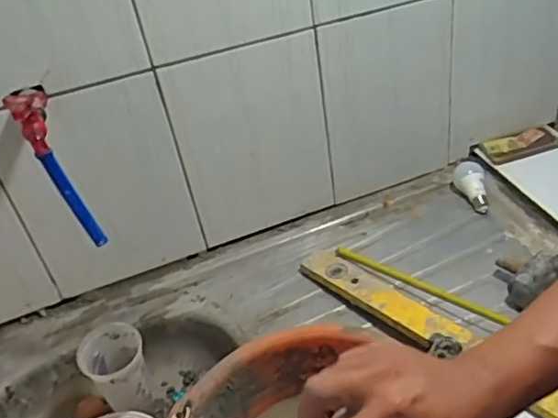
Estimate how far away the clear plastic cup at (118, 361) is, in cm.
87.9
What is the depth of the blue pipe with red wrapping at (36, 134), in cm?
79.4
